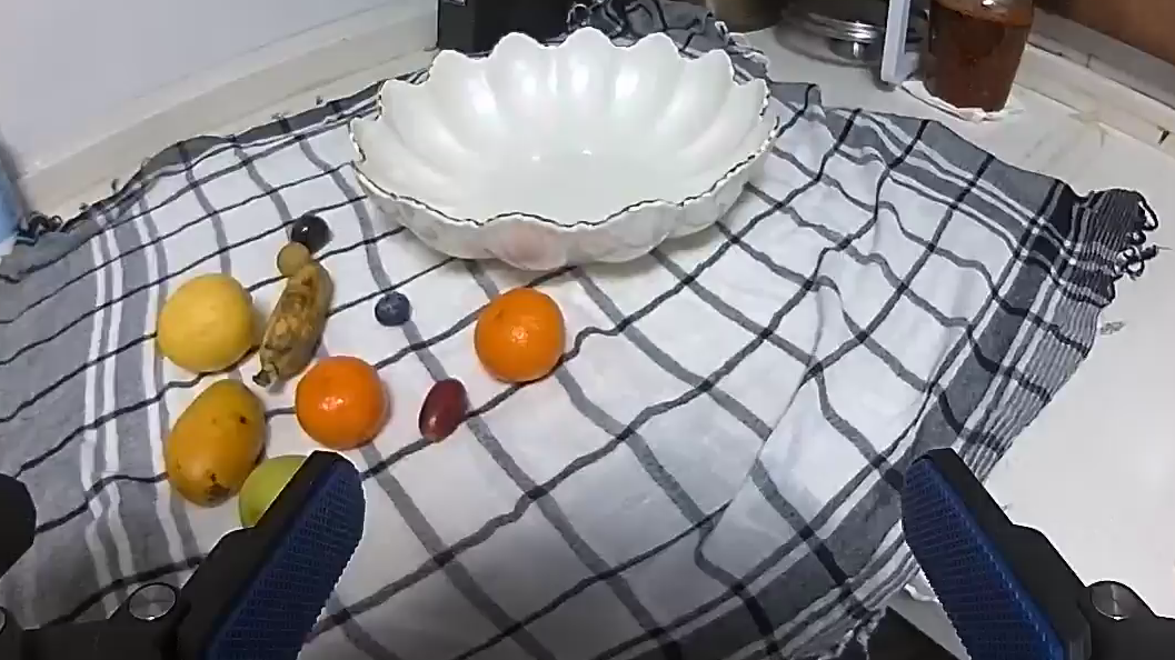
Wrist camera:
The true width of the orange at x=519, y=335 is 4.5 centimetres.
The nearer to the camera, of the white scalloped bowl and the orange at x=519, y=335, is the orange.
